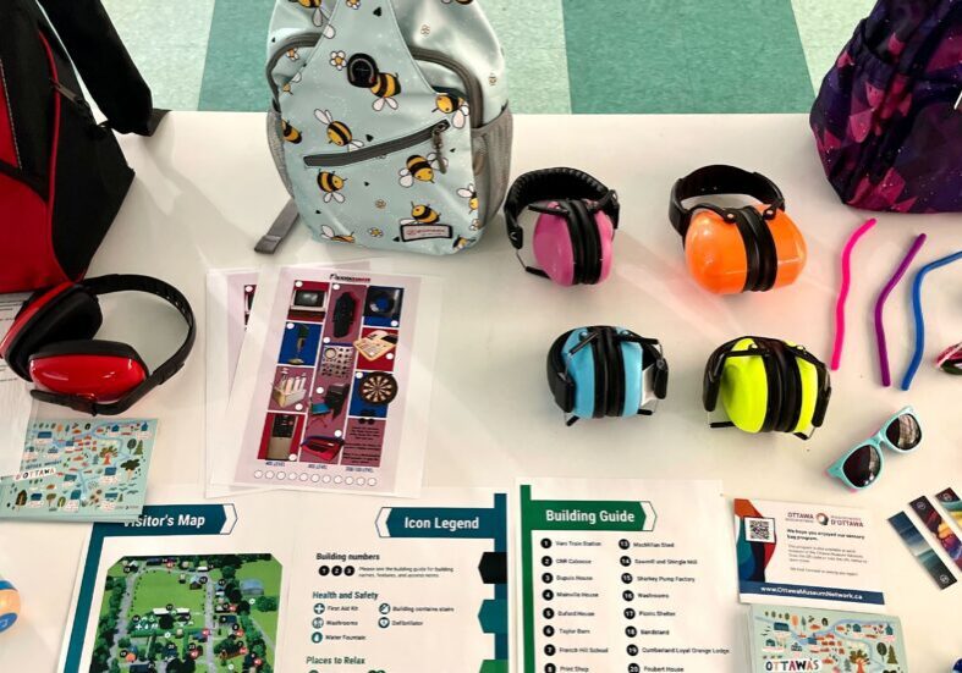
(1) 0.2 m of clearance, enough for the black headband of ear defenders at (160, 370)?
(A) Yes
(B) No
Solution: A
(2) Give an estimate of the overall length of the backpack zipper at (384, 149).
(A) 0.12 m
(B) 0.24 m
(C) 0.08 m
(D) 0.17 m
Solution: D
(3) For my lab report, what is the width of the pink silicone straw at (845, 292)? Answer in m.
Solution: 0.01 m
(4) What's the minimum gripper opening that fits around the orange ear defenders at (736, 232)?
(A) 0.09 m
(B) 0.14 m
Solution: B
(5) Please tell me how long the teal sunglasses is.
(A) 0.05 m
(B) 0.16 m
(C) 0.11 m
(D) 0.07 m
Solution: C
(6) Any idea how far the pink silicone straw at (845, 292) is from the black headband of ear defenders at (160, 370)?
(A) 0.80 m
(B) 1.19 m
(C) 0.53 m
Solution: A
